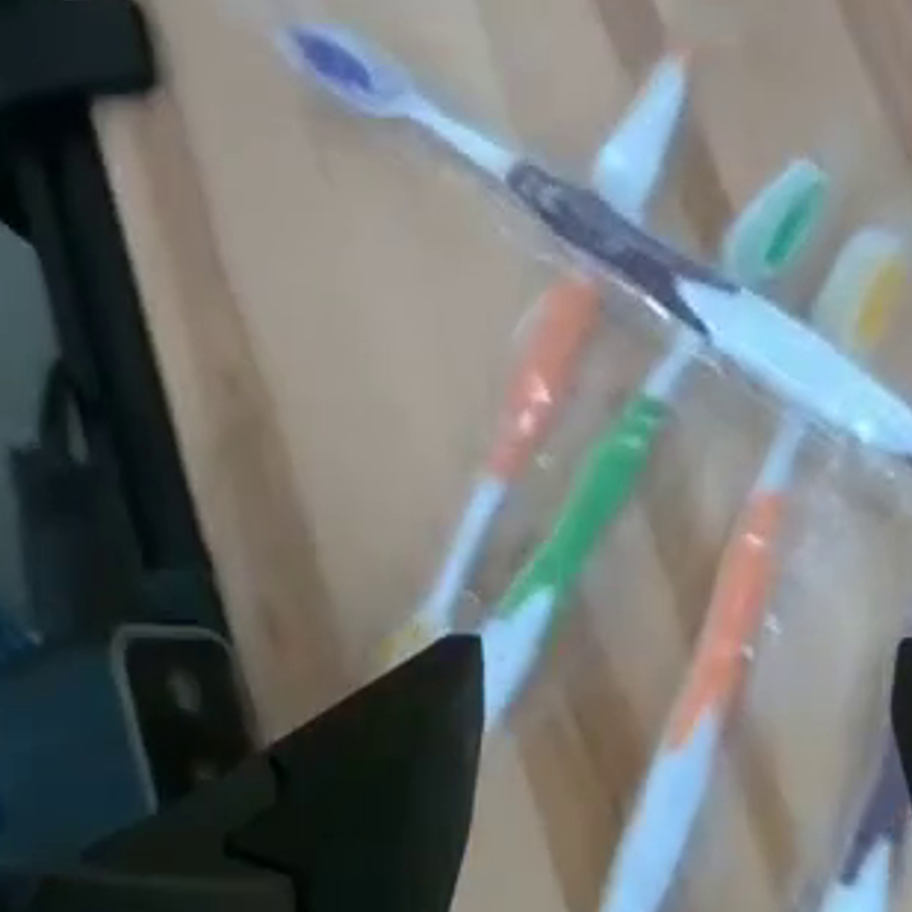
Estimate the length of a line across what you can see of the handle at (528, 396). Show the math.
Physical size ≈ 4.9 cm
Edge pixels: (497, 473), (576, 279)
Size in the image = √((576 − 497)² + (473 − 279)²) = 209 px
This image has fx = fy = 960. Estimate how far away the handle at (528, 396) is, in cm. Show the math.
Distance from the camera = focal length × physical size ÷ size in the image = 960 × 4.9 ÷ 209 = 22.5 cm
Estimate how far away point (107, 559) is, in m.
0.192
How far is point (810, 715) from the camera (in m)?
0.213
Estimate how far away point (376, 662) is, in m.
0.215
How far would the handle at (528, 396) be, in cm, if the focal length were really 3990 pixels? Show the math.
Distance from the camera = focal length × physical size ÷ size in the image = 3990 × 4.9 ÷ 209 = 93.5 cm
